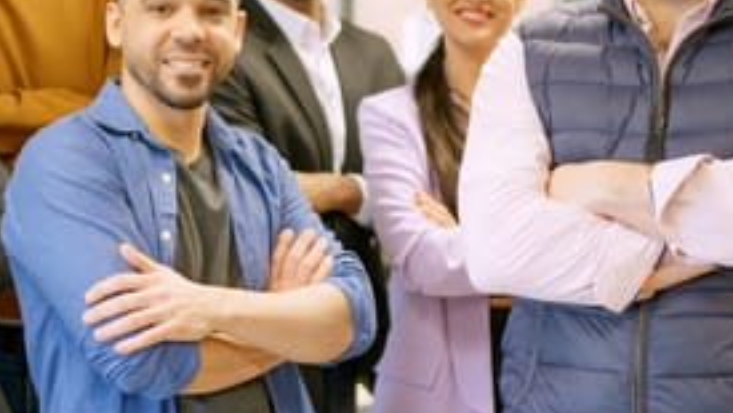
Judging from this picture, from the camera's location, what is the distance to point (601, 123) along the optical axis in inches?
117

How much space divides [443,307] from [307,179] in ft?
1.14

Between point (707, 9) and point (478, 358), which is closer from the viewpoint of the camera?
point (707, 9)

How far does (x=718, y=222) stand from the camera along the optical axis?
281 centimetres

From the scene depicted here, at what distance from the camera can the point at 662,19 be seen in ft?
9.85

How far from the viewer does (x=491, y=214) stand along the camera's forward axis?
2.96 m

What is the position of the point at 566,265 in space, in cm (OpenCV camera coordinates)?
(27, 8, 286)

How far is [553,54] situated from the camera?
3.01 m

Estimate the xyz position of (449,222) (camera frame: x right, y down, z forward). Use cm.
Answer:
(14, 3, 367)

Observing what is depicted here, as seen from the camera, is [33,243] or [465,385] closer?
[33,243]

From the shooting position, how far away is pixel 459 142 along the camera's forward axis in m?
3.79

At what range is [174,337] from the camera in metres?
2.95

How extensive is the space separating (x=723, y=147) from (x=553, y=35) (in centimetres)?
30

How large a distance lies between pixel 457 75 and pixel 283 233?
0.75 meters

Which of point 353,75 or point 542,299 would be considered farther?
point 353,75

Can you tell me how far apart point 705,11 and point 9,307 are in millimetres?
1536

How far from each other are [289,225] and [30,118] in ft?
2.90

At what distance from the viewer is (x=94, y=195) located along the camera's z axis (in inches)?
119

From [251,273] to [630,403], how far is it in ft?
2.09

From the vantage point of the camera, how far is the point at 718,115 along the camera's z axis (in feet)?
9.56

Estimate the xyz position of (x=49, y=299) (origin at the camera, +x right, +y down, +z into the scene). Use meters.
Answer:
(-0.44, 0.13, 3.04)
